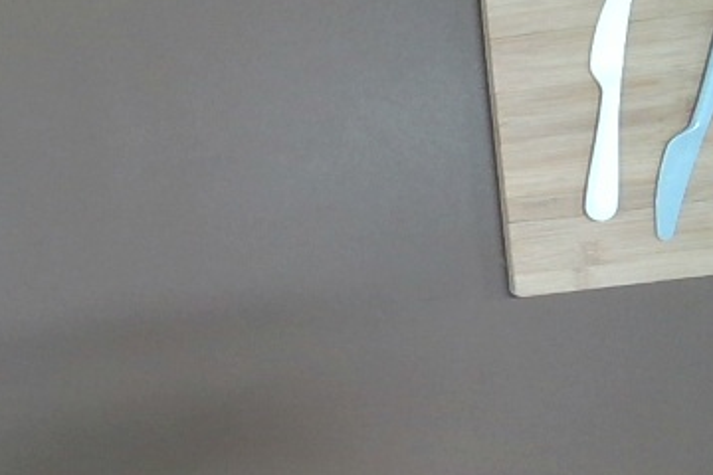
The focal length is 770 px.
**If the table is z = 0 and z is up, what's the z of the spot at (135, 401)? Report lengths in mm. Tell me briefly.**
The spot at (135, 401) is 0 mm above the table.

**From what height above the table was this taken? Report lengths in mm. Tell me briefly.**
The camera is 582 mm above the table.

